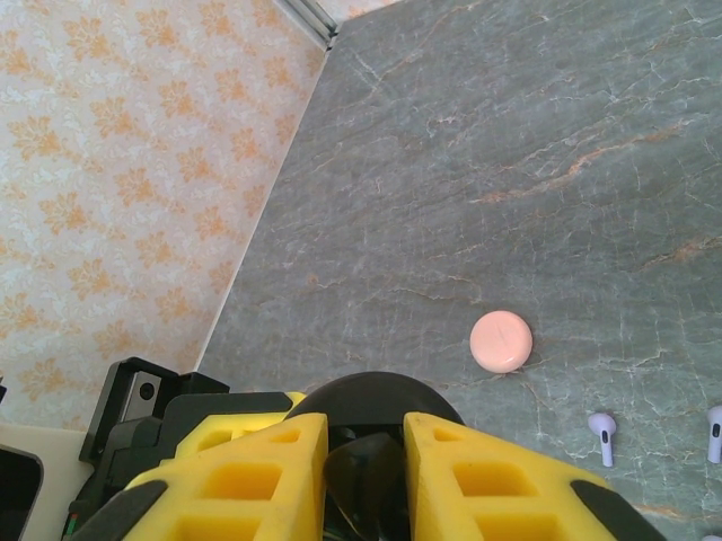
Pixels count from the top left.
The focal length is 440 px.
Q1. At what distance from the camera does the spot at pixel x=325, y=52 appear?
A1. about 80.6 centimeters

Q2. At what distance from the camera does the lavender earbud located at x=602, y=436 appear?
A2. about 28.3 centimeters

Q3. At what distance from the camera does the pale pink disc located at x=500, y=339 appear?
A3. about 34.2 centimeters

